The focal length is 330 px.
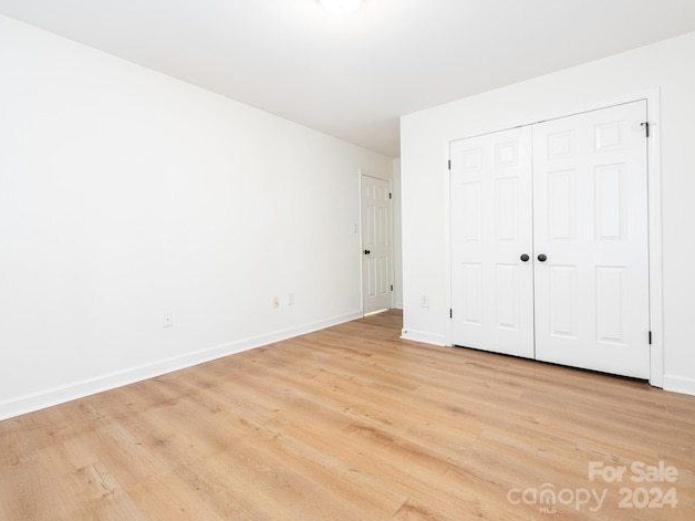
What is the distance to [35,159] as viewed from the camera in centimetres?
219

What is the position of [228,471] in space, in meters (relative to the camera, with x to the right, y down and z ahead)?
(-0.56, 0.99, 1.56)

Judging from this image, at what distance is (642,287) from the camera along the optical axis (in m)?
2.46

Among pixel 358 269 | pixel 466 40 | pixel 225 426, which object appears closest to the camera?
pixel 225 426

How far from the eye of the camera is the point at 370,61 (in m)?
2.64

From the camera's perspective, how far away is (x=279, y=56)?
8.40 ft

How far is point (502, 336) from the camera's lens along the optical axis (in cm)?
313

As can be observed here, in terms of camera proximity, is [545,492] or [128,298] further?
[128,298]

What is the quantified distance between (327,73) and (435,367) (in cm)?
267

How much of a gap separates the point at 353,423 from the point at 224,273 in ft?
6.47

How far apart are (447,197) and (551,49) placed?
1.40 meters

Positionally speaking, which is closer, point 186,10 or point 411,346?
point 186,10

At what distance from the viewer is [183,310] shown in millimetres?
2944

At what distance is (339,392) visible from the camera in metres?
2.39

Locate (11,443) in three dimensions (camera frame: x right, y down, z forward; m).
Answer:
(-1.84, 1.00, 1.82)

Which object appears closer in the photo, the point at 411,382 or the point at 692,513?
the point at 692,513

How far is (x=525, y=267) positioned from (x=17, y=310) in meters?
3.82

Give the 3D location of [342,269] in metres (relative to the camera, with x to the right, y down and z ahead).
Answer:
(-0.07, 0.12, 4.60)

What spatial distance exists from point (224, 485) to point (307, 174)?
11.0 feet

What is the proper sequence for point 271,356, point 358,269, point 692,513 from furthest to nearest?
point 358,269, point 271,356, point 692,513

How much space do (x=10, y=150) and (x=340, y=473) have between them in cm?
274

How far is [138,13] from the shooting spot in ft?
6.82

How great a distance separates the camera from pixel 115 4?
2000mm
